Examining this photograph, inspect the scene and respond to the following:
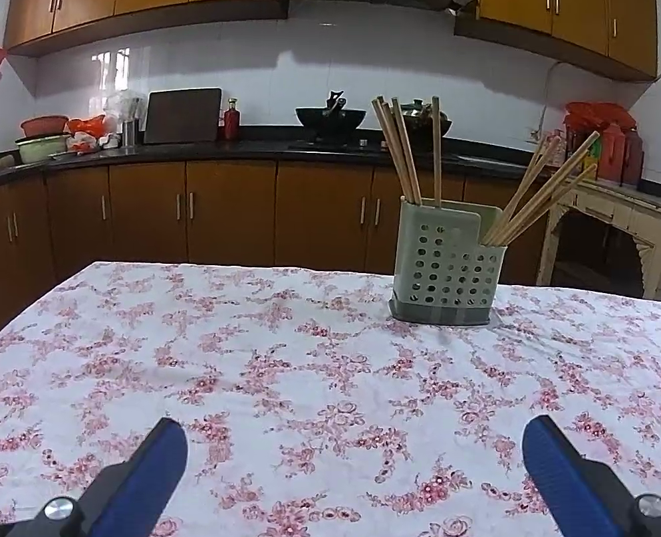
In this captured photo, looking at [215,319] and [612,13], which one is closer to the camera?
[215,319]

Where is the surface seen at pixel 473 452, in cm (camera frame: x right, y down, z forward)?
(10.7, 13.7, 27.2)

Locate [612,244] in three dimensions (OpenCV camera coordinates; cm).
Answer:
(130.9, -14.3, 157.9)

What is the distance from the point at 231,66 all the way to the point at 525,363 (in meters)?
2.07

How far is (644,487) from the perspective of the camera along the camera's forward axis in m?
0.22

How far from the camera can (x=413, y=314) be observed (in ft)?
1.58

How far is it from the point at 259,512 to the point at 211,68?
2.19 metres

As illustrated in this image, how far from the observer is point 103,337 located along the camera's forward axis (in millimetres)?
398

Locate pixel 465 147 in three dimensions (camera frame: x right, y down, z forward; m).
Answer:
(0.710, -0.662, 2.050)

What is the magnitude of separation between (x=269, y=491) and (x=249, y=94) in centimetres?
208.0

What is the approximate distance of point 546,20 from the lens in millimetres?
1484

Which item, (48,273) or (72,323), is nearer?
(72,323)

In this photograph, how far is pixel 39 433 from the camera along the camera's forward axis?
0.804 ft

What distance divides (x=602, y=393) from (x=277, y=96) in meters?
2.02

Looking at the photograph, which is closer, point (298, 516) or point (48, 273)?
point (298, 516)

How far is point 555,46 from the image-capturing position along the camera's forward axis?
5.430 feet

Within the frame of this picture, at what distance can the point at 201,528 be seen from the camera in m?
0.20

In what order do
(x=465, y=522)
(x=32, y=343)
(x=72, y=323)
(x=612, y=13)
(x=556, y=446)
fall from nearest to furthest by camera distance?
(x=556, y=446) → (x=465, y=522) → (x=32, y=343) → (x=72, y=323) → (x=612, y=13)

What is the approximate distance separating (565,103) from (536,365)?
2.20 m

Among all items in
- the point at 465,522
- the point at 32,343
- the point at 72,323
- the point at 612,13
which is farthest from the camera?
the point at 612,13

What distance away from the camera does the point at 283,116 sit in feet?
6.62

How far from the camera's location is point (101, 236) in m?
1.63

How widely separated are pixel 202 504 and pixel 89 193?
1.74 meters
